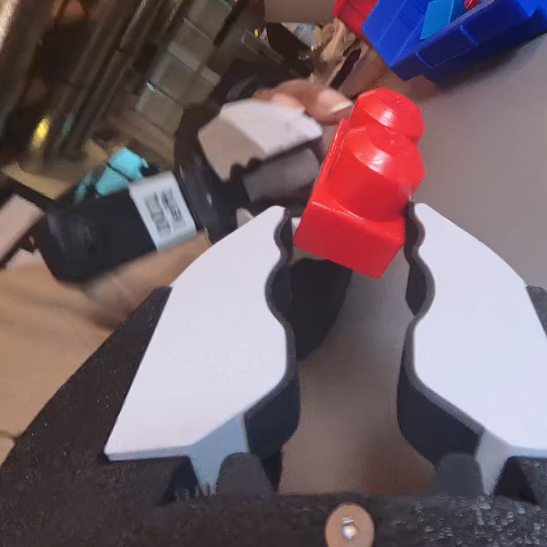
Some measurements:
[request] What distance separates pixel (33, 213) from the camera?
[reply] 32.3 in
[request] I want the one farther from the camera, pixel (521, 453) or pixel (373, 371).
[reply] Pixel (373, 371)
[request] Are the camera and the blue block at (443, 8) separated by more than 30 in?
[reply] No
[request] Given pixel (196, 280) and pixel (315, 242), return the one farther from the camera.
[reply] Pixel (315, 242)
[request] Which of pixel (446, 294) and pixel (477, 154) is at the greater distance from the camera?
[reply] Pixel (477, 154)
[request] Work out how far pixel (33, 213) is from the blue block at (443, 8).
[reply] 29.3 in
